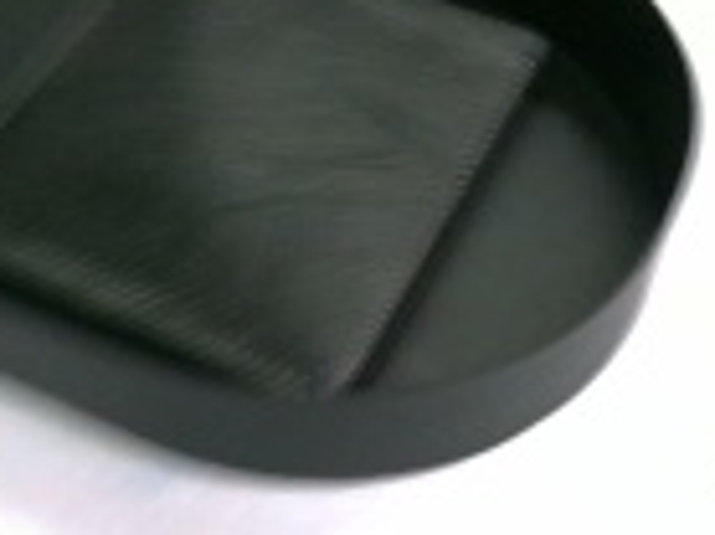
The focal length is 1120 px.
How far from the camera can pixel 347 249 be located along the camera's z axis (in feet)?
0.749

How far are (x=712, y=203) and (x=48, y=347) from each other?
0.152 meters

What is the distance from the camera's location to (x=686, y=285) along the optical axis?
0.799 ft

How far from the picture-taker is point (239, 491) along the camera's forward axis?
202 mm

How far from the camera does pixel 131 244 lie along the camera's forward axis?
227 mm

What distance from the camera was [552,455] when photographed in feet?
0.697

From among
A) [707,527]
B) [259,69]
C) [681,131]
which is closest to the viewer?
[707,527]

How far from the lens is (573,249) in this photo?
9.53 inches

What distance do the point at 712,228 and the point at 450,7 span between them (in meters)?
0.078

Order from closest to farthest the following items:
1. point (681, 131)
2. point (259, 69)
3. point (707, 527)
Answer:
point (707, 527), point (681, 131), point (259, 69)

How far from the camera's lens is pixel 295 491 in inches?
7.98

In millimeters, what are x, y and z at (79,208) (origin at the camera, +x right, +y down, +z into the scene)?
(-58, -12, 231)

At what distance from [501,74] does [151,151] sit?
0.080 metres

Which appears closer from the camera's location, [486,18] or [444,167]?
[444,167]

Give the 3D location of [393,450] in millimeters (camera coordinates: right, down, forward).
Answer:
(6, 32, 196)

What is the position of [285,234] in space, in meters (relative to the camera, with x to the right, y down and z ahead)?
(-0.015, -0.006, 0.230)

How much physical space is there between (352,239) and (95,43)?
0.085m

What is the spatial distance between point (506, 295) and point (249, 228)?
54 millimetres

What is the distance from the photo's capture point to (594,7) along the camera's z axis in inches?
10.47

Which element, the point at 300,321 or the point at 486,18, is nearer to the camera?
the point at 300,321

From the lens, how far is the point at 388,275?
0.736 feet

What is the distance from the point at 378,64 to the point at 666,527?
0.119 metres
